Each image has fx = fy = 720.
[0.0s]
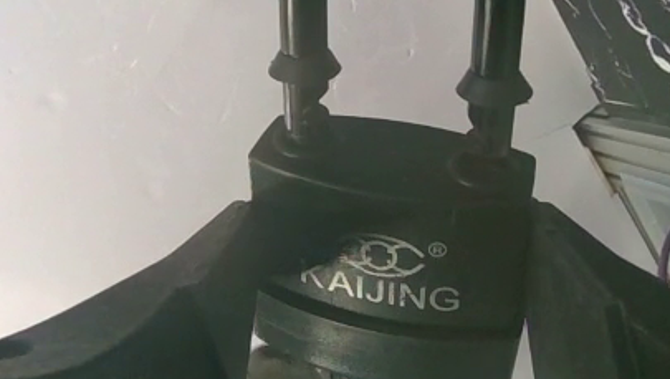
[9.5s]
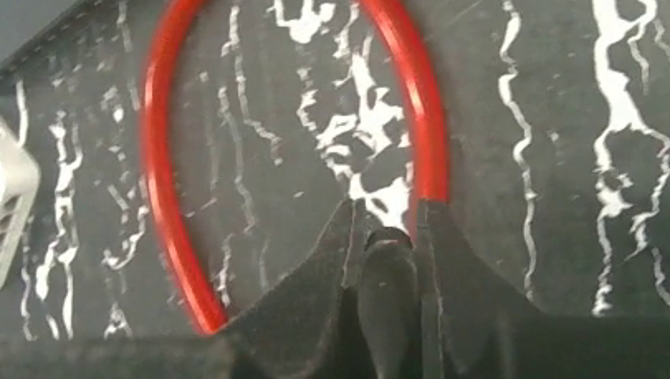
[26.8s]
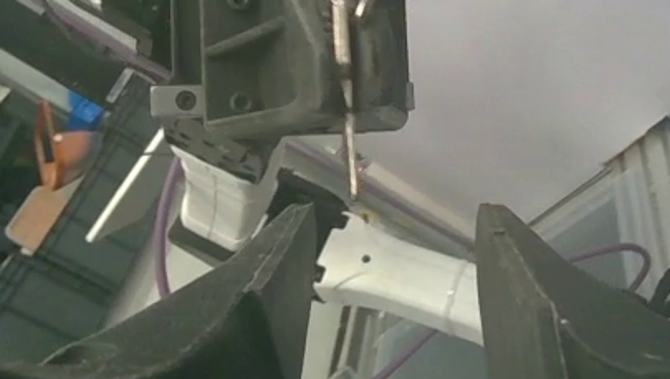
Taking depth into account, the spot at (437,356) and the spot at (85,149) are 2016 mm apart.
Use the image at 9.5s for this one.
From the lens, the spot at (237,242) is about 345 mm away.
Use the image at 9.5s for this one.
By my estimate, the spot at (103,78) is 391 mm from the camera.
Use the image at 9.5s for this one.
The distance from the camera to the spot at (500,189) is 256 mm.
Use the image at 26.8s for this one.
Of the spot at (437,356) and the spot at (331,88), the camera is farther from the spot at (437,356).
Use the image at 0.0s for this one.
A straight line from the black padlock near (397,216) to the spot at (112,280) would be 576 mm long.
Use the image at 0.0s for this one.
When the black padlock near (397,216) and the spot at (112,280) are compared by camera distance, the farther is the spot at (112,280).
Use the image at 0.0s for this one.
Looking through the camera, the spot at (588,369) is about 92 mm away.
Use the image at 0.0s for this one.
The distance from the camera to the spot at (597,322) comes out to 86 mm.
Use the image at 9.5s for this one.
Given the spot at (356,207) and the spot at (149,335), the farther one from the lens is the spot at (149,335).
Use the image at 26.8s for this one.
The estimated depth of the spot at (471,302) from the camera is 522 mm.
